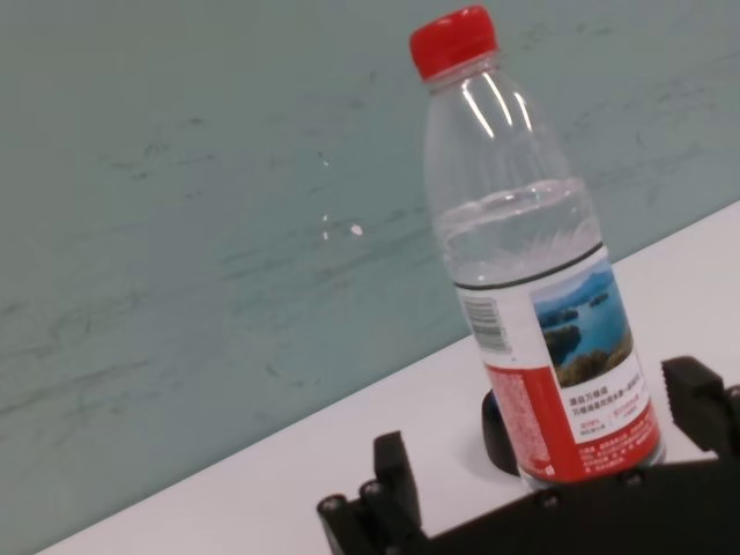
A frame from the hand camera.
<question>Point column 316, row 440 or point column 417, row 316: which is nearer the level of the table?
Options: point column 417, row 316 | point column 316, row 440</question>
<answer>point column 316, row 440</answer>
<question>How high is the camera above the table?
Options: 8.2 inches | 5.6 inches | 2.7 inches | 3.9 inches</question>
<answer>8.2 inches</answer>
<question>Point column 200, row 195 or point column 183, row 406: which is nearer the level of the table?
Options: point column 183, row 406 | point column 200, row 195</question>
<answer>point column 183, row 406</answer>
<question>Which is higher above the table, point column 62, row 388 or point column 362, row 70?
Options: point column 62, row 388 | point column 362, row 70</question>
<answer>point column 362, row 70</answer>
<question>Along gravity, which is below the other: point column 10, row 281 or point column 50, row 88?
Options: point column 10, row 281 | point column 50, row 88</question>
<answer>point column 10, row 281</answer>
